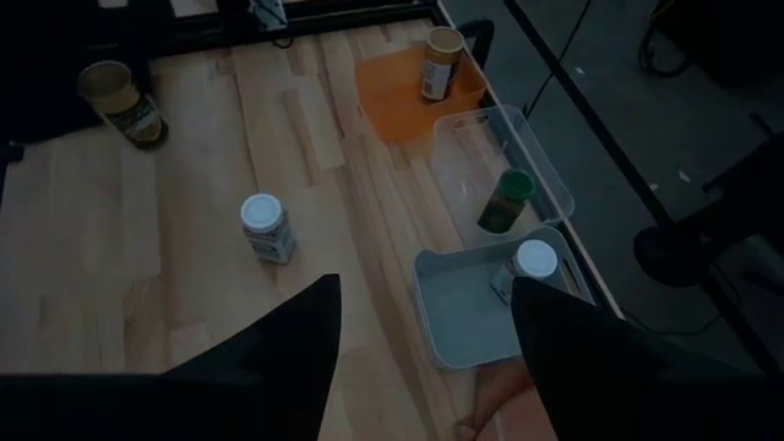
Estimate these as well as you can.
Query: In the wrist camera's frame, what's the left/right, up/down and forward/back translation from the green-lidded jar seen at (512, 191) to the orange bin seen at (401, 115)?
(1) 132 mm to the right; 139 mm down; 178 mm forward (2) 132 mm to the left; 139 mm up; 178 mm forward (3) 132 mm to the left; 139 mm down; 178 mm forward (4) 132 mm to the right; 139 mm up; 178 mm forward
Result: 2
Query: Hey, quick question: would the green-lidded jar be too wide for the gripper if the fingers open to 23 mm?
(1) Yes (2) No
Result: 1
